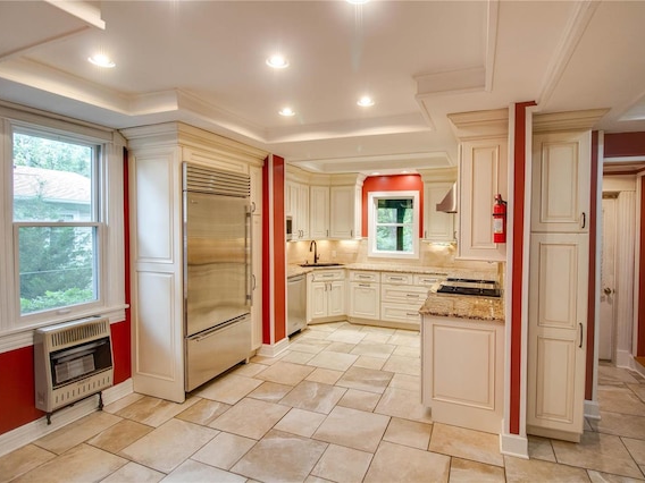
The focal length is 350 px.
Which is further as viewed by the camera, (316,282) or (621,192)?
(316,282)

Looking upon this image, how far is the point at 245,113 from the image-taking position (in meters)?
3.27

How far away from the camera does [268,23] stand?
70.1 inches

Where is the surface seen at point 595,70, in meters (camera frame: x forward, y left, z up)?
(1.79, -1.44, 0.90)

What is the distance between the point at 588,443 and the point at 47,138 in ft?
15.7

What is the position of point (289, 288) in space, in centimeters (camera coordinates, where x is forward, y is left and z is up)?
(490, 46, -65)

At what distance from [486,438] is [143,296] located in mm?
3190

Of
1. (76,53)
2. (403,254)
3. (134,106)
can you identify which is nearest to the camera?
(76,53)

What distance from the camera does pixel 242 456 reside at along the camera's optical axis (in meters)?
2.49

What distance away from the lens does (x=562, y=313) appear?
250 centimetres

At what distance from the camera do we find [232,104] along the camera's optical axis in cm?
303

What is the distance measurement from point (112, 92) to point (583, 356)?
4010mm

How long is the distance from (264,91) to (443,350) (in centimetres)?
250

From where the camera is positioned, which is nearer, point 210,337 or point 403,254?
point 210,337

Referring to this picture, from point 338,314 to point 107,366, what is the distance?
11.3 ft

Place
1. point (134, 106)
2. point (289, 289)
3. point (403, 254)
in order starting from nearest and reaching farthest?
point (134, 106) → point (289, 289) → point (403, 254)

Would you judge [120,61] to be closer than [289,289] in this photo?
Yes

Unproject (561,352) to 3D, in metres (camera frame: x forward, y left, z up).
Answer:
(2.52, -1.76, -0.81)

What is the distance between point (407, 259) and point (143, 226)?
13.4ft

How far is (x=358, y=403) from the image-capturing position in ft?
10.5

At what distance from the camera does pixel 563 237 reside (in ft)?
8.15

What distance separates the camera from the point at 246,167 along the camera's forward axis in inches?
159

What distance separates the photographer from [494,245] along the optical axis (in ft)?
9.00
